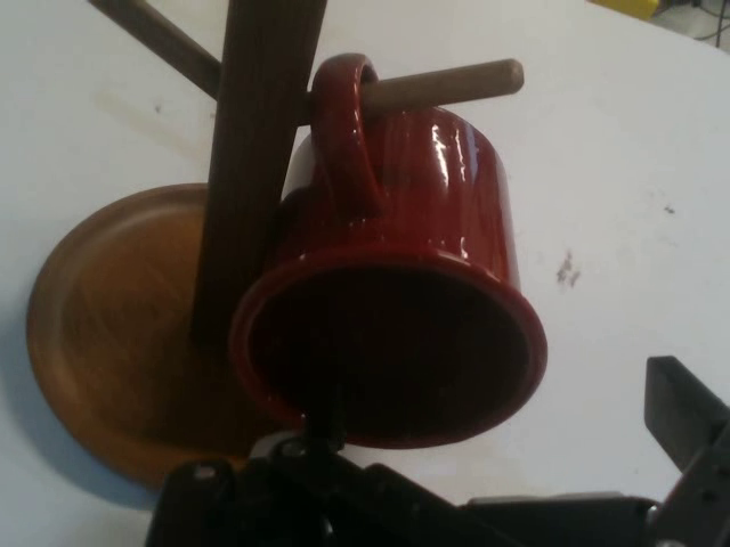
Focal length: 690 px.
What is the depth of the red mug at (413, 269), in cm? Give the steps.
Actual span ≈ 12.2 cm
Opposite edges: (356, 444), (463, 121)
Span in the image = sqrt((463 - 356)^2 + (444 - 121)^2) = 340 px
Distance from the camera = focal length * actual span / span in the image = 690 * 12.2 / 340 = 24.8 cm
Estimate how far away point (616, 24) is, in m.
0.578
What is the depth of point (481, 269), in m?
0.195
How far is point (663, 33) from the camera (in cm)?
58.9
